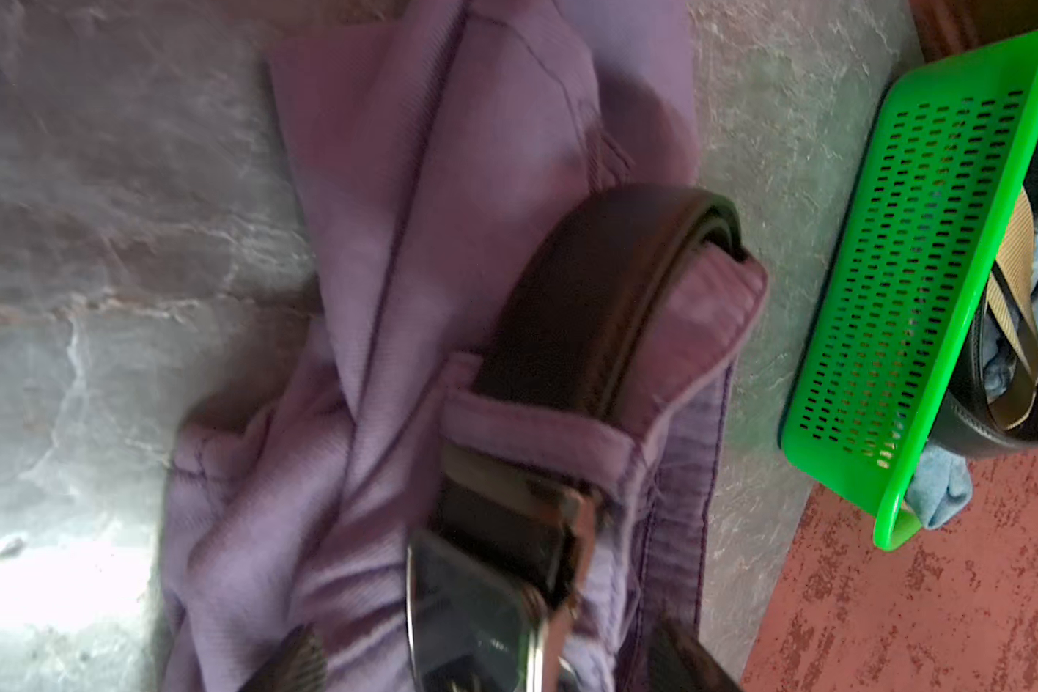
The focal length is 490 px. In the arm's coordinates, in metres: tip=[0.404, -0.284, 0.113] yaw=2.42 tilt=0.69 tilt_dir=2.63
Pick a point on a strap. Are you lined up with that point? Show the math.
Strap: pixel (606, 265)
Going straight down, the gripper lands at: (451, 606)
Gap right in the image ≈ 0.054 m
Gap up in the image ≈ 0.061 m
Image right, in the arm's axes = (cos(yaw), sin(yaw)) = (cos(2.42), sin(2.42)) = (-0.751, 0.661)
Image up, in the arm's axes = (-sin(yaw), cos(yaw)) = (-0.661, -0.751)
Move = gap right × image right + gap up × image up = 0.054 × (-0.751, 0.661) + 0.061 × (-0.661, -0.751) = (-0.081, -0.010) m
New position = tip + move = (0.404, -0.284) + (-0.081, -0.010) = (0.323, -0.294) m
Length of the move = √((-0.081)² + (-0.010)²) = 0.082 m
Lined up (within 0.02 m)? 0.082 ≥ 0.02, so no
